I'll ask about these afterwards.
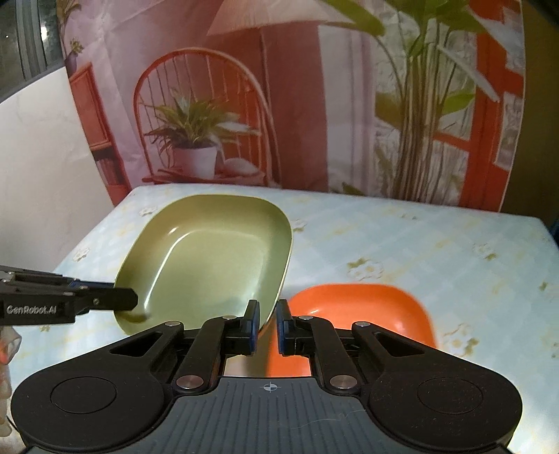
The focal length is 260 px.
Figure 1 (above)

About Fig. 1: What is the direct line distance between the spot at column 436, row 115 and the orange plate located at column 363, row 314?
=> 0.379 m
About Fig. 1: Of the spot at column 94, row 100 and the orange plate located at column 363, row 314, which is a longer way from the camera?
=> the spot at column 94, row 100
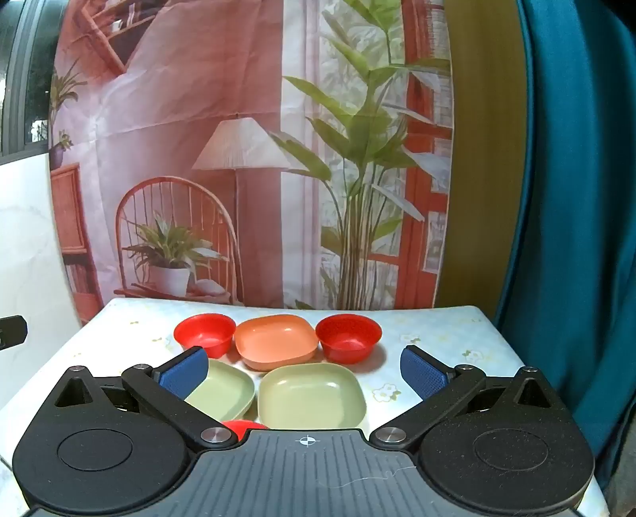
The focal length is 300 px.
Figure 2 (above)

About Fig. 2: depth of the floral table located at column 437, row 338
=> 0.575 m
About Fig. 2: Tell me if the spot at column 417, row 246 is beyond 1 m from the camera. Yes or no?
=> no
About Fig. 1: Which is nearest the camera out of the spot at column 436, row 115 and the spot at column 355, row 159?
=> the spot at column 436, row 115
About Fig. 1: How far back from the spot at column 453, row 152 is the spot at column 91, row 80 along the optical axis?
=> 0.184 m
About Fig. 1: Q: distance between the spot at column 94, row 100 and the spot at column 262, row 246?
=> 0.841 m
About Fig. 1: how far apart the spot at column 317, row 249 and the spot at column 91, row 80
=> 0.845 m
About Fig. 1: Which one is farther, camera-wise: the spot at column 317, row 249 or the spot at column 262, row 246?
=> the spot at column 317, row 249
